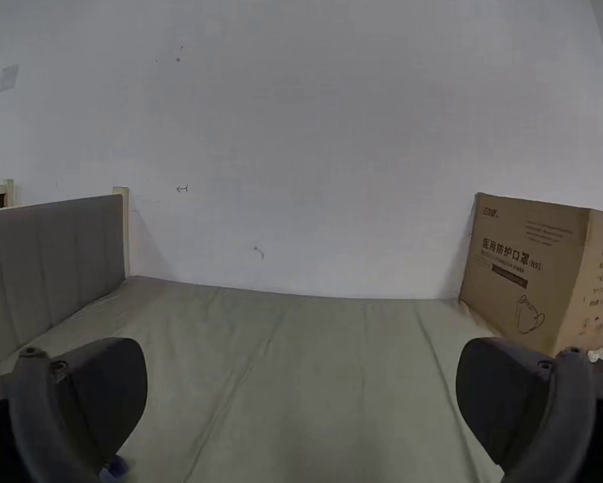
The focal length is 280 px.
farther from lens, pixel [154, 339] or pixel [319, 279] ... Pixel [319, 279].
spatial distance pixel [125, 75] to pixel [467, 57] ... 157.3 centimetres.
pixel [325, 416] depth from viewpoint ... 50.8 centimetres.
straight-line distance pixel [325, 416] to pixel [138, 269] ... 103.0 centimetres.
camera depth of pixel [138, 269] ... 113.1 centimetres.
